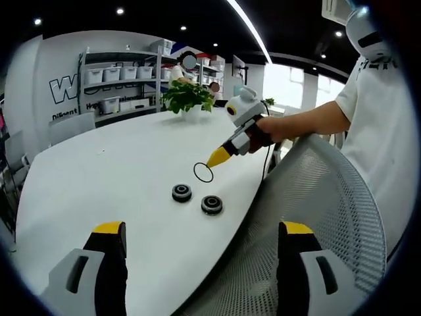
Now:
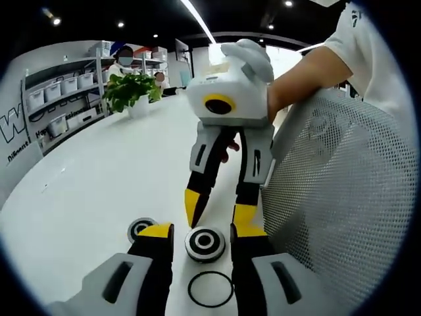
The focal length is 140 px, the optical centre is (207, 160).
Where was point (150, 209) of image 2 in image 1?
[189, 182]
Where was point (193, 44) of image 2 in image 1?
[250, 60]
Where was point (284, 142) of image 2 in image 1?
[283, 166]
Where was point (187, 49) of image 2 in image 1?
[243, 66]
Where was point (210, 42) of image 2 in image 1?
[267, 61]
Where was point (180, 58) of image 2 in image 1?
[236, 74]
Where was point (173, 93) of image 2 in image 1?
[224, 105]
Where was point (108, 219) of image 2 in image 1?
[159, 181]
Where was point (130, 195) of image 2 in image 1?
[177, 173]
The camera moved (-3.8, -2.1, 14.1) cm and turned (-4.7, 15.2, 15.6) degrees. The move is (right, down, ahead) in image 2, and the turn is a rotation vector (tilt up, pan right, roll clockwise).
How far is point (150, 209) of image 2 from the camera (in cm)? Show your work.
In image 1: (189, 182)
Lens distortion: too large to triangulate
Depth ~ 18.7 cm
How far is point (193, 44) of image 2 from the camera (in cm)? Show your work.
In image 1: (250, 60)
Lens distortion: too large to triangulate
Depth ~ 421.2 cm
